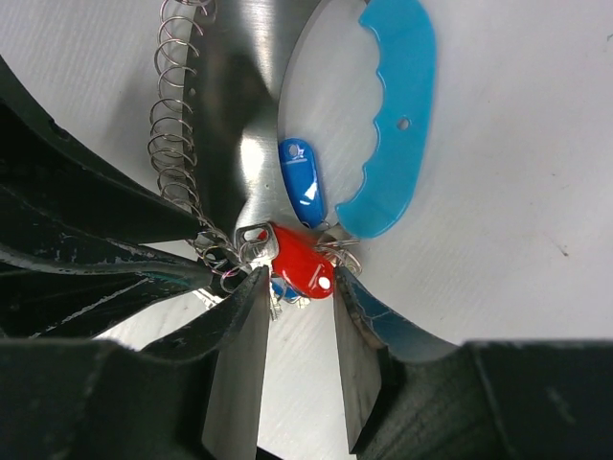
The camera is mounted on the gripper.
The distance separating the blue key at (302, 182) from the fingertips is 64 mm.
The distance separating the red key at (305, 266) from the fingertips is 46 mm.
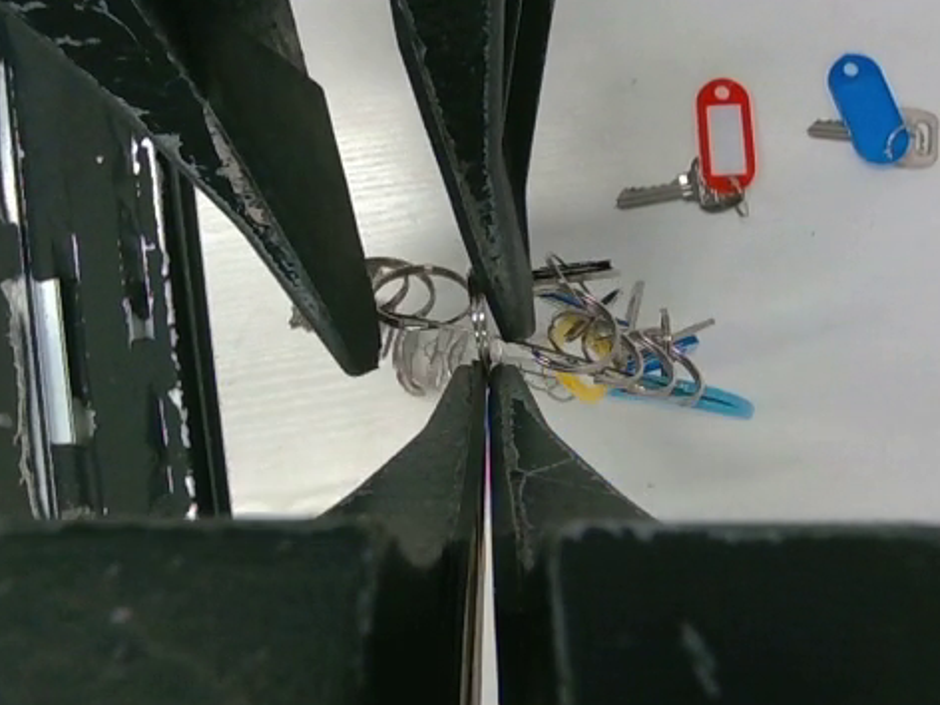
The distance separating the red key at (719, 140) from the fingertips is 210 mm.
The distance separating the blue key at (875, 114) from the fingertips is 243 mm.
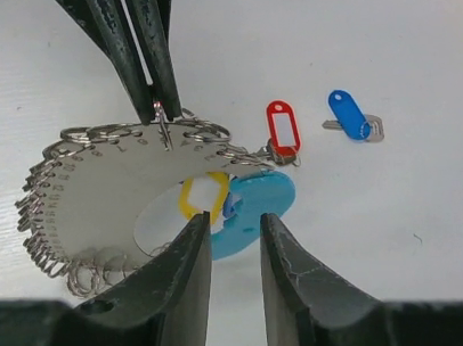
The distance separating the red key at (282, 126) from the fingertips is 212 mm.
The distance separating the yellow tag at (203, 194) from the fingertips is 47 mm.
